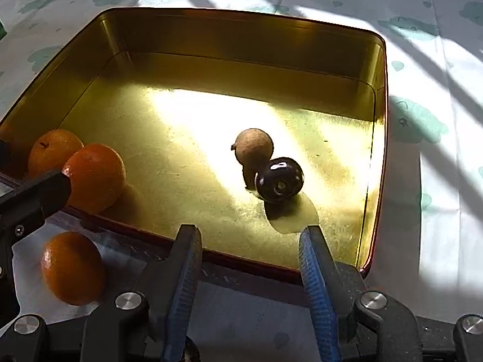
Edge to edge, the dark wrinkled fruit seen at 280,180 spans 2.8cm.
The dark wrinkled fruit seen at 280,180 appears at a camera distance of 18.9cm.
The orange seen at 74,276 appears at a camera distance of 15.0cm.
